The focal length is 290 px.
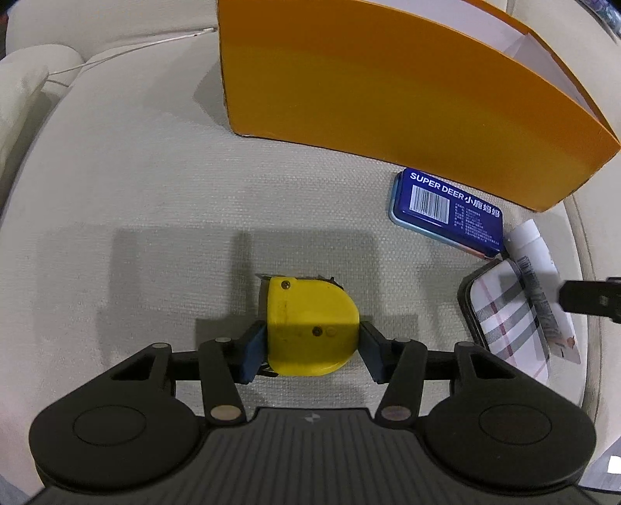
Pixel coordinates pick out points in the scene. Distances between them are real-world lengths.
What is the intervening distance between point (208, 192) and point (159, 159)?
0.186 feet

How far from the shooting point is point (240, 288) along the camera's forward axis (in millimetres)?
162

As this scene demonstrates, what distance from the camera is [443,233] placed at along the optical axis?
0.177 metres

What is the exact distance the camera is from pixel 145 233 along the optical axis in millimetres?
168

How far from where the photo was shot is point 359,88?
0.478ft

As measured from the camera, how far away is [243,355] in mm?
101

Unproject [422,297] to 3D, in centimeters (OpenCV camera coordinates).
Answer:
(6.9, 2.3, 17.1)

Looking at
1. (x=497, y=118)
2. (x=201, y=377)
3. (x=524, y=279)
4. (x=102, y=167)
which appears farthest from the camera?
(x=102, y=167)

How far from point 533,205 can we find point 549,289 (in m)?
0.097

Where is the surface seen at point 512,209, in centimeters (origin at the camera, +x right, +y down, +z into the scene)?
(17.5, -4.5, 20.7)

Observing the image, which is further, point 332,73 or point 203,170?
point 203,170

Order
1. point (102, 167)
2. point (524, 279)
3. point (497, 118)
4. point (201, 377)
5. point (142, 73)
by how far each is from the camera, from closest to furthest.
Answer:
point (201, 377)
point (497, 118)
point (524, 279)
point (102, 167)
point (142, 73)

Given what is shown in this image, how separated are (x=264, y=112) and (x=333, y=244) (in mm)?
99

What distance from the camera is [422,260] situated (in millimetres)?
179

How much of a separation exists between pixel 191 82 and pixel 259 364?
263 mm

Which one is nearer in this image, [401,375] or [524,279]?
[401,375]

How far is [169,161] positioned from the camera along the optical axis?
18.8cm

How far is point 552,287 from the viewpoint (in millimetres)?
144

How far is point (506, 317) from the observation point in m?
0.151

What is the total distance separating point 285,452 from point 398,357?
0.065m

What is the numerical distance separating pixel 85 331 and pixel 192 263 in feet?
0.296

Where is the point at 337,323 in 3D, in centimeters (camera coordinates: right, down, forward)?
(1.2, 3.0, 13.5)

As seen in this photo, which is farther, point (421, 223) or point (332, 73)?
point (421, 223)
